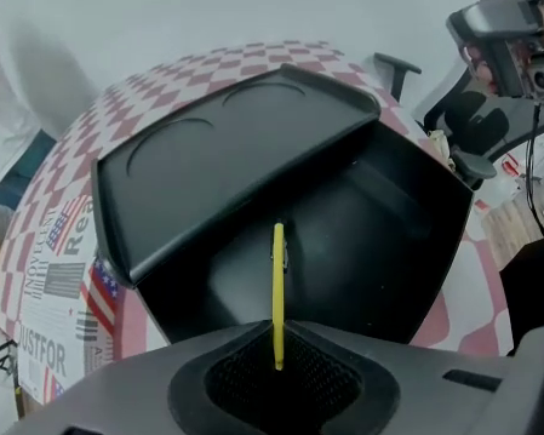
Is point [325, 244] at less than 70 mm from the camera?
=> No.
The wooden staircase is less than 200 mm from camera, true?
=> No wooden staircase in view.
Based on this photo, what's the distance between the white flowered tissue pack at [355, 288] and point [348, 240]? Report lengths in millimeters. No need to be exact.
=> White flowered tissue pack not visible.
depth of the yellow stick
Report lengths in millimeters. No need to be exact.
=> 119 mm.
